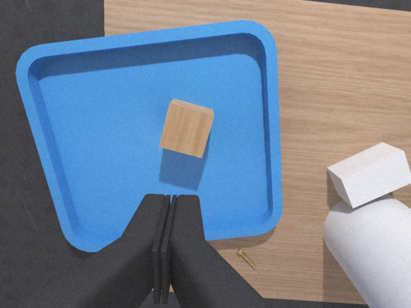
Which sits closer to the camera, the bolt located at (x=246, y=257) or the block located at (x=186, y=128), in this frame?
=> The block.
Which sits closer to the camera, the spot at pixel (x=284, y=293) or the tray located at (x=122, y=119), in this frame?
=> The tray located at (x=122, y=119).
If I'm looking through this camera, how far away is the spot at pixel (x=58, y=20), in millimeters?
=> Around 198 millimeters.
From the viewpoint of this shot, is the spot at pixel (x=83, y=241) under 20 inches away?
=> Yes.
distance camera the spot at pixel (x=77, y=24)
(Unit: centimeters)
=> Around 19.9 centimeters.
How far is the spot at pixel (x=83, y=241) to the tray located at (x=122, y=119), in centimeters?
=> Around 10.9 centimeters.
